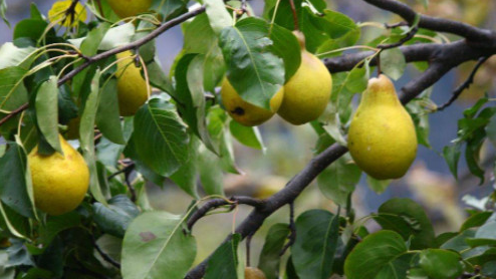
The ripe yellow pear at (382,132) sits 110.7 cm from the camera.
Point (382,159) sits 109.8 cm from the camera.
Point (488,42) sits 127.4 cm from the camera.
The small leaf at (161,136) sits 103.7 cm from the camera.
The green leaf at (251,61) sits 97.1 cm from the camera.
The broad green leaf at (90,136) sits 100.6 cm from the camera.
